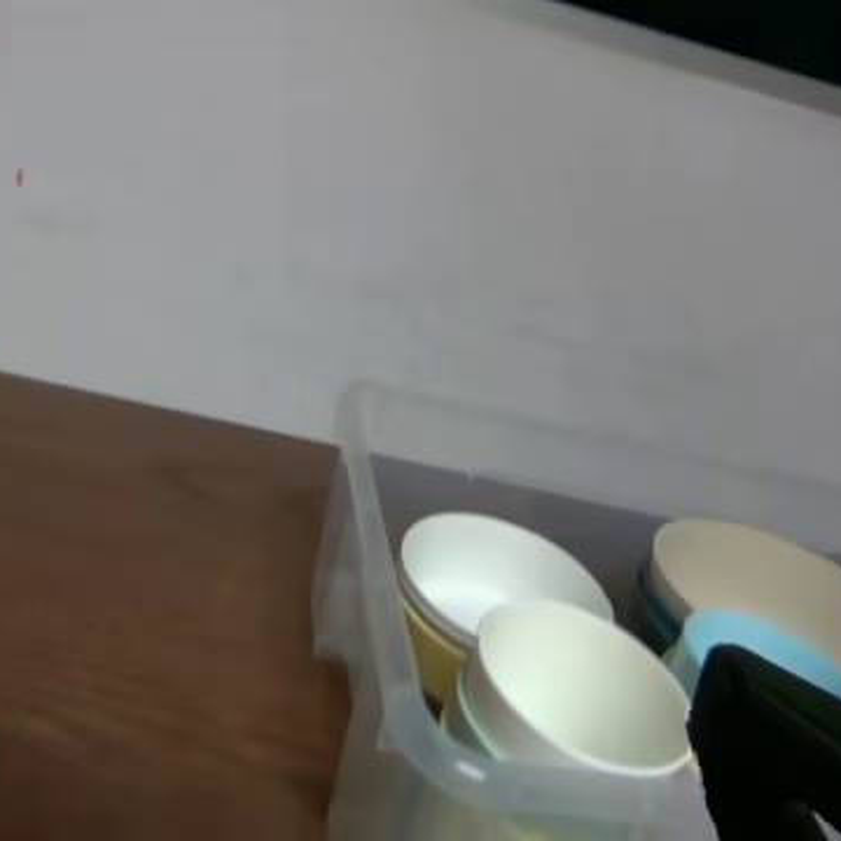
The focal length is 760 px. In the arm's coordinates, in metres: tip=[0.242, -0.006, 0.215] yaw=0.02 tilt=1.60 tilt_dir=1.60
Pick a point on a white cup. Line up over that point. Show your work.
White cup: pixel (573, 697)
Going straight down, the gripper lands: below the picture
Error right in the picture ≈ 0.131 m
Error up in the picture ≈ 0.140 m
Picture right, in the arm's axes = (cos(yaw), sin(yaw)) = (cos(0.02), sin(0.02)) = (1.000, 0.020)
Picture up, in the arm's axes = (-sin(yaw), cos(yaw)) = (-0.020, 1.000)
Move = error right * picture right + error up * picture up = 0.131 * (1.000, 0.020) + 0.140 * (-0.020, 1.000) = (0.128, 0.143) m
Target = tip + move = (0.242, -0.006) + (0.128, 0.143) = (0.370, 0.137) m
Length of the move = sqrt(0.128^2 + 0.143^2) = 0.192 m
Already lined up (within 0.02 m)? 0.192 >= 0.02, so no
